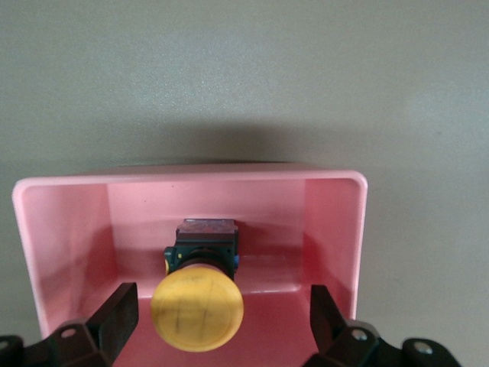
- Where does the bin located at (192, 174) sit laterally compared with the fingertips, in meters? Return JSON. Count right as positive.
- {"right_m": -0.012}
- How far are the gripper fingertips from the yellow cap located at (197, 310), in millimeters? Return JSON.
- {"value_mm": 48}
